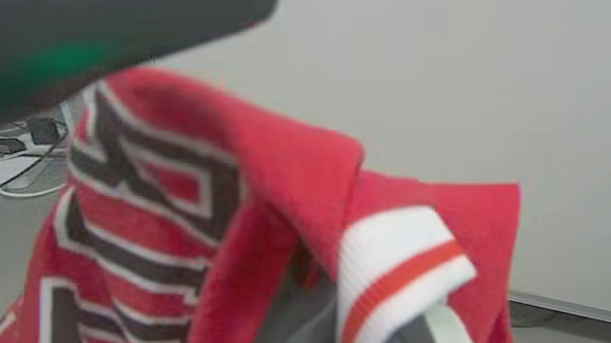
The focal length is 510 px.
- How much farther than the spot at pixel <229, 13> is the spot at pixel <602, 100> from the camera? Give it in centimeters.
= 41.9
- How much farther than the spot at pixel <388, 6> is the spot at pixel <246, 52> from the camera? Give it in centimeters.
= 10.4
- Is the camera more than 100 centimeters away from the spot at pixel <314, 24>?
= no
